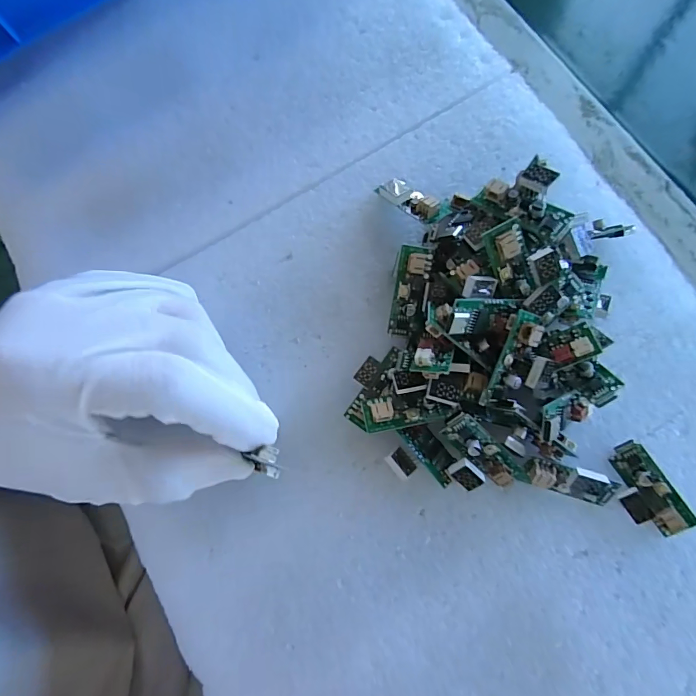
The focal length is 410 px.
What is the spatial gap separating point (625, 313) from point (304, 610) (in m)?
0.191

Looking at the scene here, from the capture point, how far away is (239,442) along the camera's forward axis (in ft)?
0.494

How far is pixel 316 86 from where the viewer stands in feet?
0.722

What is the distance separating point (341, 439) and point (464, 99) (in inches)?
7.19

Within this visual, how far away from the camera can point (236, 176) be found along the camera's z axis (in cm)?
21.0

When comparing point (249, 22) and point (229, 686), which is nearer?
point (229, 686)

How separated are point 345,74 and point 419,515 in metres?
0.226

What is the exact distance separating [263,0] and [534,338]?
0.787 ft

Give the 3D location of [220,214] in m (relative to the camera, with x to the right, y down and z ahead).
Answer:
(-0.064, -0.067, 0.204)

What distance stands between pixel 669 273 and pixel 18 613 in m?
0.360

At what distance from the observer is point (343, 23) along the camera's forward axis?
8.89 inches

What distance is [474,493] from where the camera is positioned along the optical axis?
17.3 centimetres

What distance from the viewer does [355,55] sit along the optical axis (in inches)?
8.78

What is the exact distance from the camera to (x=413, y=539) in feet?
0.560

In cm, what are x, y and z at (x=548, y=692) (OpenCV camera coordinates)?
(7.9, 13.5, 16.1)

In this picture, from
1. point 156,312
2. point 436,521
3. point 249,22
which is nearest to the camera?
point 156,312

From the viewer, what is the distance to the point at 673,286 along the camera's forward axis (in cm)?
19.2

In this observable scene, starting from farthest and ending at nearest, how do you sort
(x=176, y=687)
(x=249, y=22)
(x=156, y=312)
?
(x=176, y=687) > (x=249, y=22) > (x=156, y=312)

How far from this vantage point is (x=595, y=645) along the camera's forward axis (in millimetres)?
162

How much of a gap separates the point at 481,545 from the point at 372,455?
0.057 m

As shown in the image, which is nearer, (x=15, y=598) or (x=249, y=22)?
(x=15, y=598)

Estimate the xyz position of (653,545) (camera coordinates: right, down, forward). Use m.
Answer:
(0.127, 0.082, 0.171)

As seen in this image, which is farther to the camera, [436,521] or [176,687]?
[176,687]
